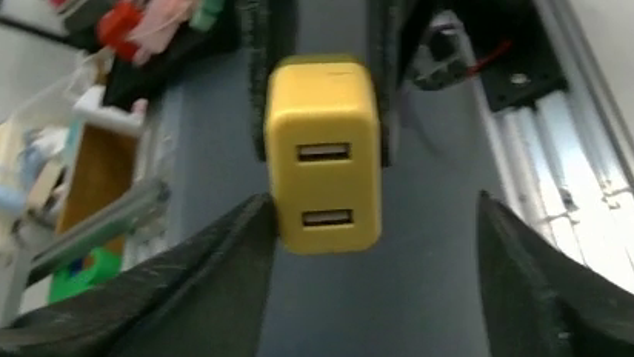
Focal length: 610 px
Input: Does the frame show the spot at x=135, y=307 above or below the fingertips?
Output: The spot at x=135, y=307 appears below the fingertips in the frame.
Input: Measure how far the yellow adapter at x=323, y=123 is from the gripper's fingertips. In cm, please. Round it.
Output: That's about 3 cm.
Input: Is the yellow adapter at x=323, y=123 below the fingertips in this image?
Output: No.
